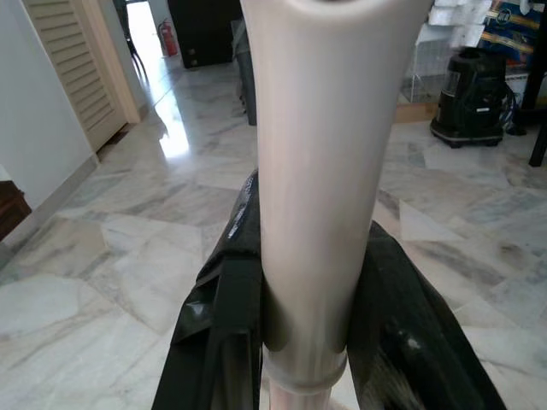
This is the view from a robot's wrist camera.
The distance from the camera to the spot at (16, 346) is 101.4 cm.
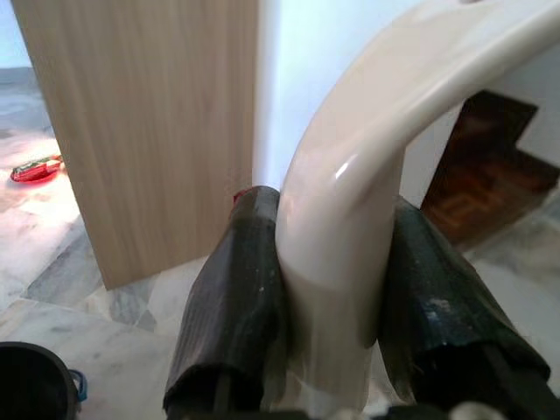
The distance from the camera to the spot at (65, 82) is 66.2 cm.
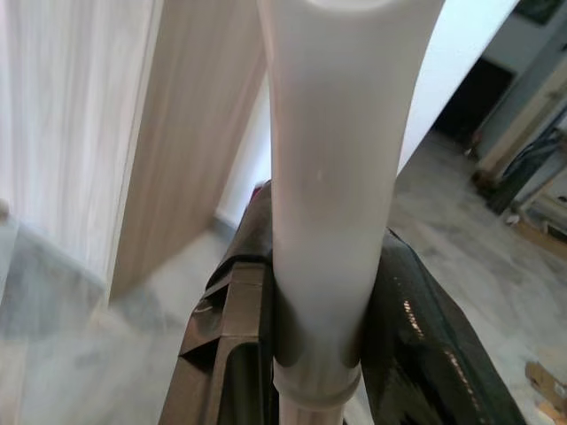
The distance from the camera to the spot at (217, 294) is 6.7 cm.
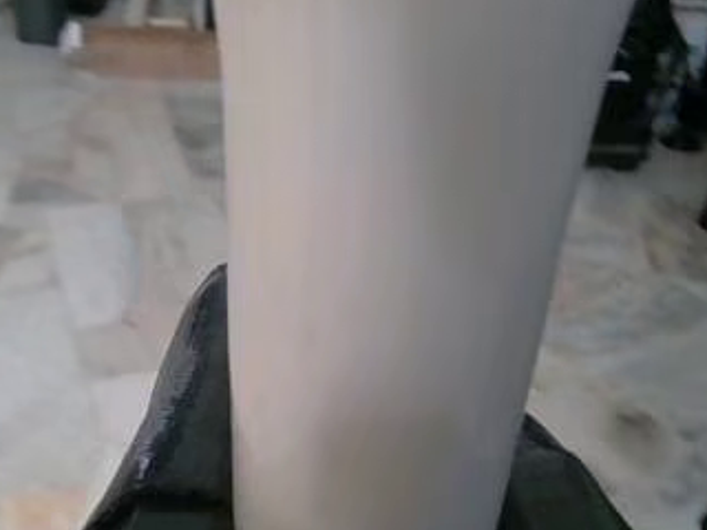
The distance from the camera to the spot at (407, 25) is 6.8 cm.
